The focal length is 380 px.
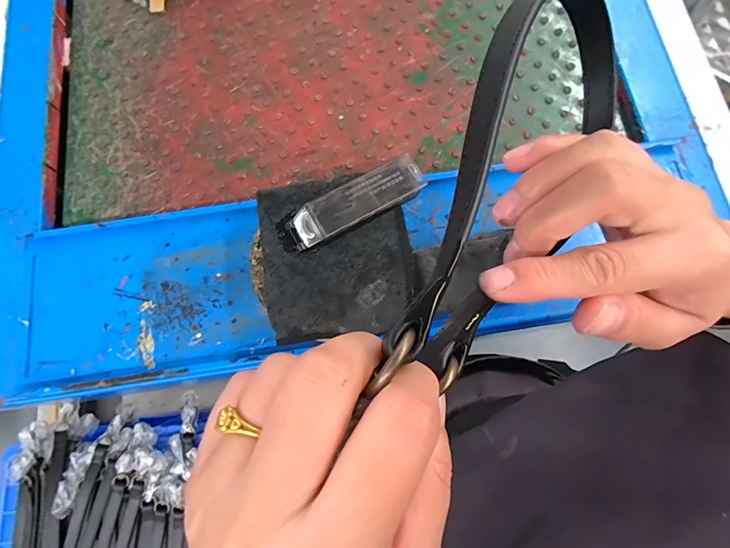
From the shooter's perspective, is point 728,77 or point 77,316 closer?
point 77,316

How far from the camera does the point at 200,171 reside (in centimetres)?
52.2

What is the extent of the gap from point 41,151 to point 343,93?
42.7 centimetres

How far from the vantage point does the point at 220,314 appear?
18.01 inches

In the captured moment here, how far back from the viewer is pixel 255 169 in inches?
20.51

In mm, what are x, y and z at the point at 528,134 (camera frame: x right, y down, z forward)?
(227, -193, 526)

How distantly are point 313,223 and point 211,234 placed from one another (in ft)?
0.551

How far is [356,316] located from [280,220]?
0.135m

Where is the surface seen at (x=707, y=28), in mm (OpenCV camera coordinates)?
(902, -647, 999)

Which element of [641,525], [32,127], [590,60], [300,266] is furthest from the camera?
[32,127]

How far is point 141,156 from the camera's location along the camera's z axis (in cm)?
53.4

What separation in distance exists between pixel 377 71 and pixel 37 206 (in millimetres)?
502

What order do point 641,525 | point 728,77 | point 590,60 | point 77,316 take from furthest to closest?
point 728,77 > point 77,316 > point 590,60 > point 641,525

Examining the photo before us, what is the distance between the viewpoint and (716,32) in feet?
3.237

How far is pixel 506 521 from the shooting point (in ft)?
0.597

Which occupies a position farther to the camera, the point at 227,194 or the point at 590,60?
the point at 227,194

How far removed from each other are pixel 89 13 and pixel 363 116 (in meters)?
0.478

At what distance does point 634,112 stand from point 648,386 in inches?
18.81

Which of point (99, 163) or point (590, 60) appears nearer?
point (590, 60)

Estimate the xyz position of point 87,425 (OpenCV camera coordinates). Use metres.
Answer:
(-0.440, 0.239, 0.599)

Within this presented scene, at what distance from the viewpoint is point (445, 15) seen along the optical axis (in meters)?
0.582

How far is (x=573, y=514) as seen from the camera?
0.169 m

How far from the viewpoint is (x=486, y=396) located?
1.105 ft
